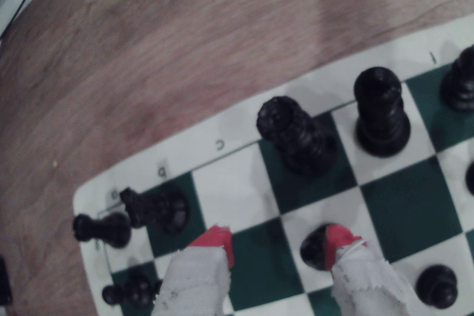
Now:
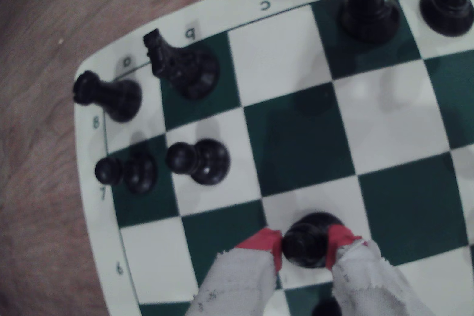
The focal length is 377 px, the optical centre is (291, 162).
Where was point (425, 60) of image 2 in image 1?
[361, 186]
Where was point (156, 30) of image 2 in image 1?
[128, 188]
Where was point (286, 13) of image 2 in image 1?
[237, 152]
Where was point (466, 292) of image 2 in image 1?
out of view
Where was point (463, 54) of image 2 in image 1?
[399, 173]
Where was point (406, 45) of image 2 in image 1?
[343, 175]
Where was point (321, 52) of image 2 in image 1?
[269, 189]
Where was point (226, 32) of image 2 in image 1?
[190, 172]
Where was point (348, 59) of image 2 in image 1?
[292, 194]
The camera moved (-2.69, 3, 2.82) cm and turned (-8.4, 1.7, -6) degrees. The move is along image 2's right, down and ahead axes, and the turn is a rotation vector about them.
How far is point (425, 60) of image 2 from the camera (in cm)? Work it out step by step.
Same point in image 1: (361, 186)
Lens distortion: too large to triangulate
Depth: about 13.4 cm
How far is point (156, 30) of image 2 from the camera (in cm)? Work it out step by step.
Same point in image 1: (128, 188)
Lens distortion: too large to triangulate
Depth: about 12.1 cm
